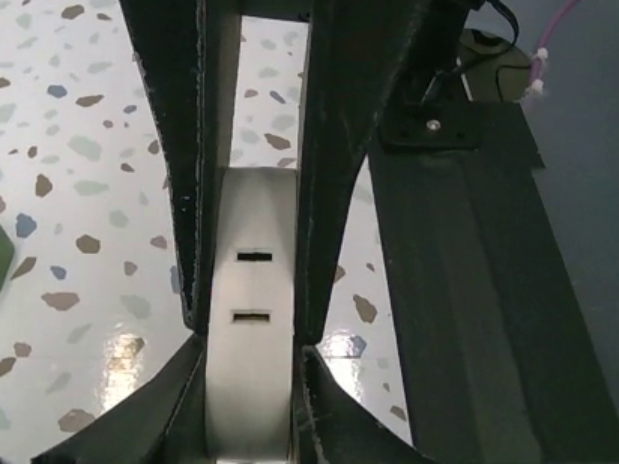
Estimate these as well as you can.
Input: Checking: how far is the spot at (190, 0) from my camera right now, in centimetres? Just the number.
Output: 9.0
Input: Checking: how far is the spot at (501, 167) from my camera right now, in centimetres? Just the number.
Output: 41.1
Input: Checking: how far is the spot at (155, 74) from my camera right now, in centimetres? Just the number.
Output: 9.6
